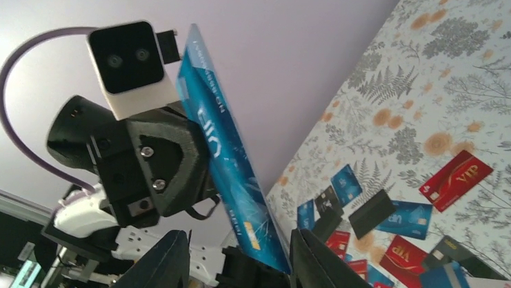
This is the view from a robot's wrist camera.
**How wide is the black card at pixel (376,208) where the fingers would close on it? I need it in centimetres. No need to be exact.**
4 cm

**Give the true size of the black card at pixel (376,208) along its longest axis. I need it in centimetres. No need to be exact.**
8 cm

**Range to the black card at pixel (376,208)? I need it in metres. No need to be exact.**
0.50 m

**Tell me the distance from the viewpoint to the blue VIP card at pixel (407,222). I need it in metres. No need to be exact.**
0.44 m

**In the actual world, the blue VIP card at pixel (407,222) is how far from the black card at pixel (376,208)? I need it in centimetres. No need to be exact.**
6 cm

